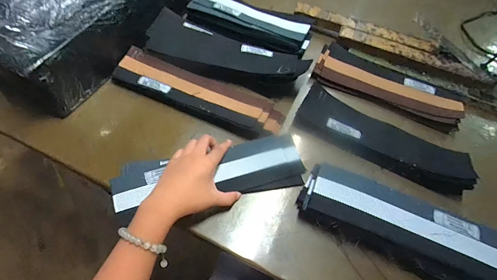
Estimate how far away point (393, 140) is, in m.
0.46
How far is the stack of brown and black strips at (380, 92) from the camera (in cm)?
55.3
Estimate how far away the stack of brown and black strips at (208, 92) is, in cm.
49.4
